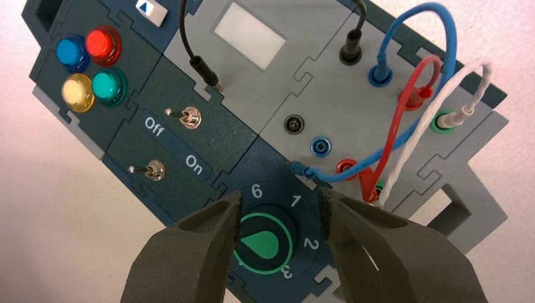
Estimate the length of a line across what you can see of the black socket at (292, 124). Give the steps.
Physical size: about 1.4 cm
Edge pixels: (284, 124), (304, 124)
Size in the image = 304 - 284 = 20 px
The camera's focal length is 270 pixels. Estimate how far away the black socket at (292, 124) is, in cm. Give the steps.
Depth = focal length * physical size / size in the image = 270 * 1.4 / 20 = 18.9 cm
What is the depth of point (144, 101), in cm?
21.3
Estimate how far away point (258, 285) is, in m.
0.199
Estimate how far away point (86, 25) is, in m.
0.223
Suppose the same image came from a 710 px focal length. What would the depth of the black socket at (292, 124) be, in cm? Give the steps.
Depth = focal length * physical size / size in the image = 710 * 1.4 / 20 = 49.7 cm
